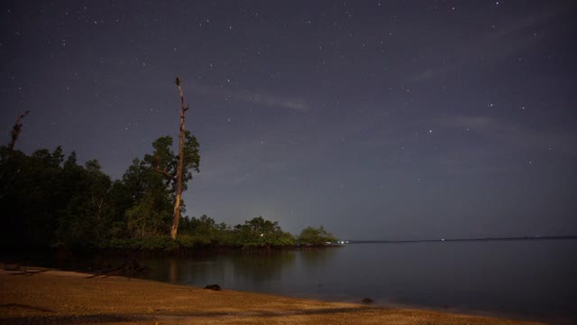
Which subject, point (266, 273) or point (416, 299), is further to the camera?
point (266, 273)

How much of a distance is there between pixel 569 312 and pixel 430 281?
12.1 m

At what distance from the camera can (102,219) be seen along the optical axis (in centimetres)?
4122

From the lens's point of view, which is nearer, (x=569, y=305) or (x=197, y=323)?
(x=197, y=323)

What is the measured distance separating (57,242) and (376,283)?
34.6 metres

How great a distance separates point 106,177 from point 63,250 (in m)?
11.8

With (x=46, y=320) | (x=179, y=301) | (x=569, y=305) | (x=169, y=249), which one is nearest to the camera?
(x=46, y=320)

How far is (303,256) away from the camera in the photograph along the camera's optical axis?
186ft

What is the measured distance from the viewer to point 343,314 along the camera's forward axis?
10.3 meters

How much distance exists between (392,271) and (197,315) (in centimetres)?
3073

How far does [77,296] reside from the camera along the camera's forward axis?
10.4 m

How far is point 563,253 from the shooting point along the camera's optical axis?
60594mm

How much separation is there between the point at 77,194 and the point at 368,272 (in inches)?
1404

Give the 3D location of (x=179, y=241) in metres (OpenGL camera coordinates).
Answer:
(-13.88, -10.08, -42.75)

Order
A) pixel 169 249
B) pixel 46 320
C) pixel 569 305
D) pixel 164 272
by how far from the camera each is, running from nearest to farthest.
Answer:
pixel 46 320
pixel 569 305
pixel 164 272
pixel 169 249

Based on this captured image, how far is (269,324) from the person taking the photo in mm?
8031

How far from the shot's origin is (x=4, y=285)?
11211 mm

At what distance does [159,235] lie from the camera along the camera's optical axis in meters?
41.6

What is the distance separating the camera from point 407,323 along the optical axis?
30.6ft

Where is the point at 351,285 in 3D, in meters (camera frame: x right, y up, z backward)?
(4.55, -8.94, -24.30)

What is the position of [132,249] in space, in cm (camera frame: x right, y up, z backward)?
(-1911, -1069, -4109)

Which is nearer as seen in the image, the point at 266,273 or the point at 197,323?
the point at 197,323

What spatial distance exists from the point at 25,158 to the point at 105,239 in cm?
1363
